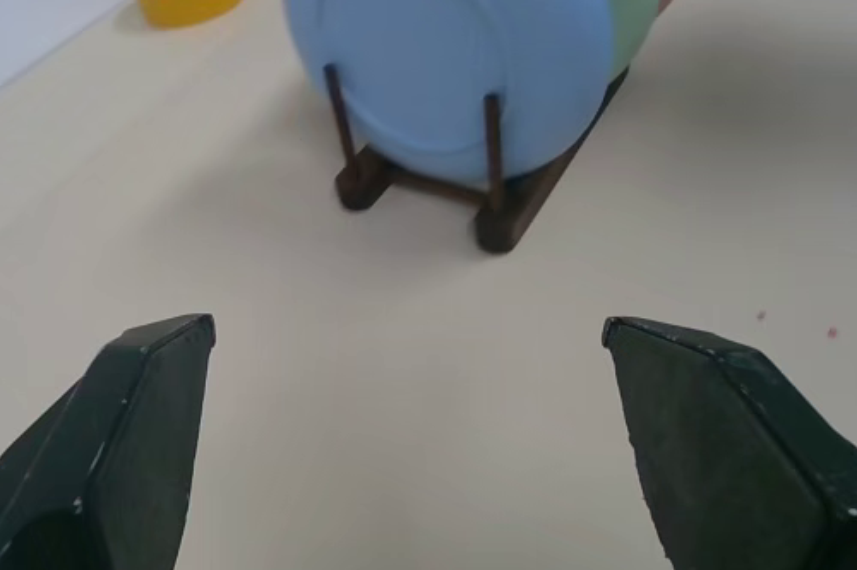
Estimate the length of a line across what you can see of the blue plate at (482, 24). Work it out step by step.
Physical size ≈ 15.8 cm
Endpoints: (288, 24), (612, 24)
Size in the image = 612 − 288 = 324 px
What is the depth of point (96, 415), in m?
0.067
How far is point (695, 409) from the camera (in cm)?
7.9
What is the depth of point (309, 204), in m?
0.420
